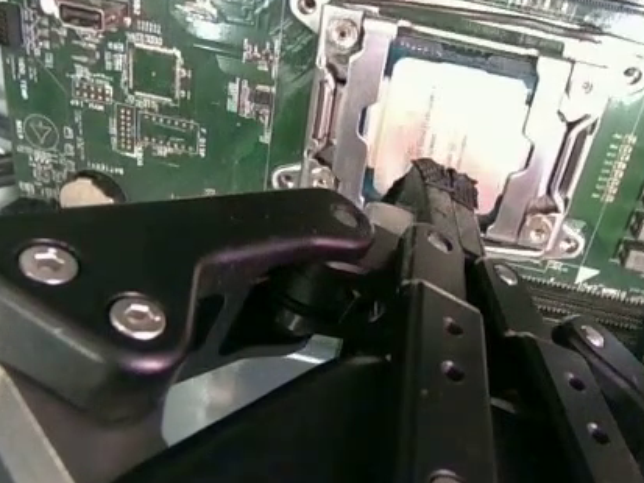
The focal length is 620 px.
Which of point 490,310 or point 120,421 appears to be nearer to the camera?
point 120,421

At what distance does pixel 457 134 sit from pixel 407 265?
7.8 centimetres

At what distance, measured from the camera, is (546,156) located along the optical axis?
6.91 inches

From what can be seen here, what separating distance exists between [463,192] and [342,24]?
60mm

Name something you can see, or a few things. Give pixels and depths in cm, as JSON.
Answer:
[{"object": "cpu cover", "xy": [342, 100], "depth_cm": 18.1}]

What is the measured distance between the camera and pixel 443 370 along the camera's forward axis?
0.264 feet

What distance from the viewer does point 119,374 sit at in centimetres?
6.7

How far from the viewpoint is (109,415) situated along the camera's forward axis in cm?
7.1

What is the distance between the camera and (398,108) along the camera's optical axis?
0.581 ft

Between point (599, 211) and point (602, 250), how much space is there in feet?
0.046

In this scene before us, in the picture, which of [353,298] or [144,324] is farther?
[353,298]

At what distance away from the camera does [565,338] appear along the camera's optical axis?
112 millimetres

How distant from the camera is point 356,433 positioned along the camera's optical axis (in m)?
0.075

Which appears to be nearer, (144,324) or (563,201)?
(144,324)

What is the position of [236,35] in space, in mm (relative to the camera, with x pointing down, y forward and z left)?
(-61, 186, 25)

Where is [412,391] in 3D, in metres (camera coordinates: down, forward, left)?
(0.018, 0.074, -0.011)

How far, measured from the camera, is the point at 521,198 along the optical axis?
0.183m

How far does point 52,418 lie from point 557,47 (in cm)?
15.2
